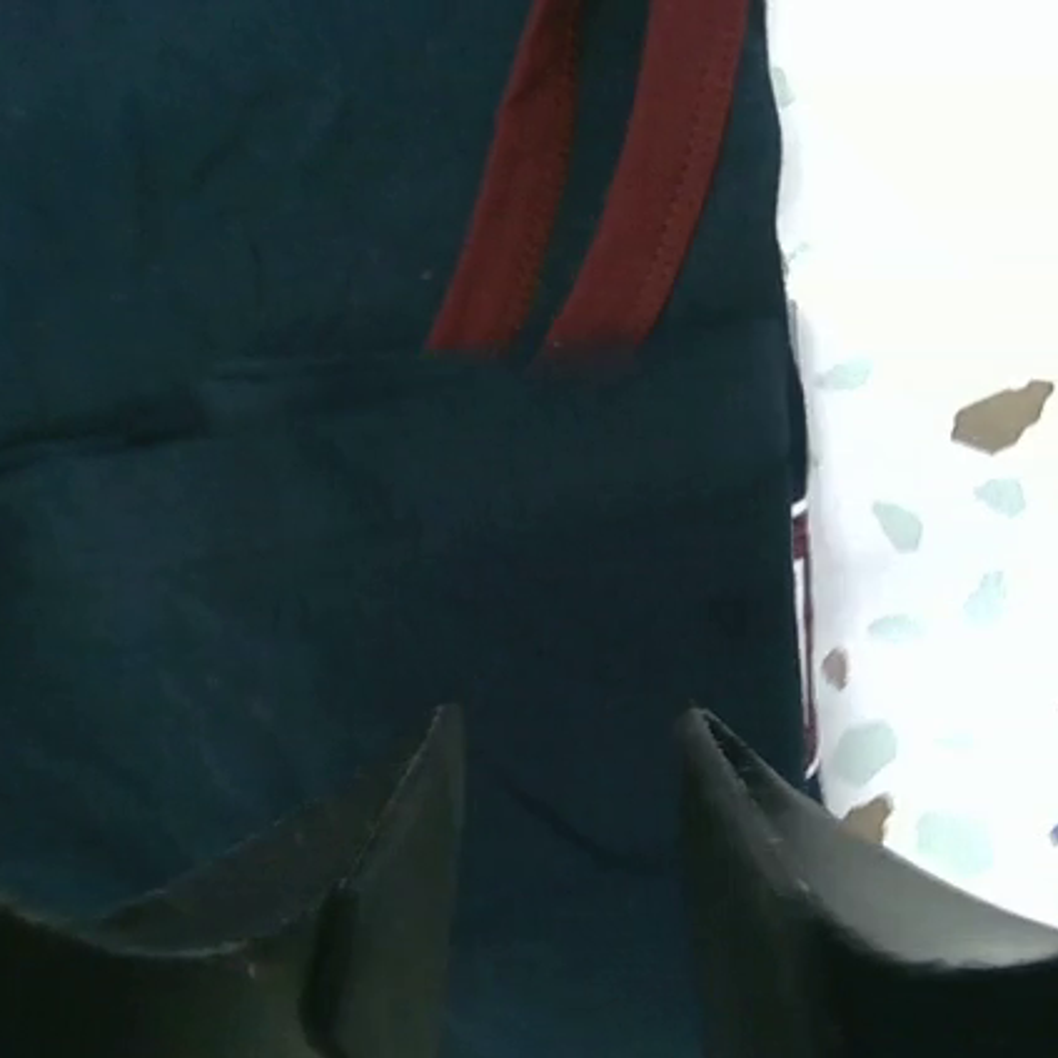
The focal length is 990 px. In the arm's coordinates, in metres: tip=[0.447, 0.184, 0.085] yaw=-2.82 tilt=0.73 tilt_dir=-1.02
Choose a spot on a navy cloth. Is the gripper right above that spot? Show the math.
Navy cloth: pixel (113, 255)
Spot straight below the gripper: (611, 669)
Gap right in the picture ≈ -0.110 m
Gap up in the picture ≈ 0.083 m
Picture right, in the arm's axes = (cos(yaw), sin(yaw)) = (cos(-2.82), sin(-2.82)) = (-0.949, -0.316)
Picture up, in the arm's axes = (-sin(yaw), cos(yaw)) = (0.316, -0.949)
Move = gap right × picture right + gap up × picture up = -0.110 × (-0.949, -0.316) + 0.083 × (0.316, -0.949) = (0.131, -0.044) m
Target = tip + move = (0.447, 0.184) + (0.131, -0.044) = (0.578, 0.140) m
Distance to move = √(0.131² + (-0.044)²) = 0.138 m
Lined up (within 0.02 m)? 0.138 ≥ 0.02, so no
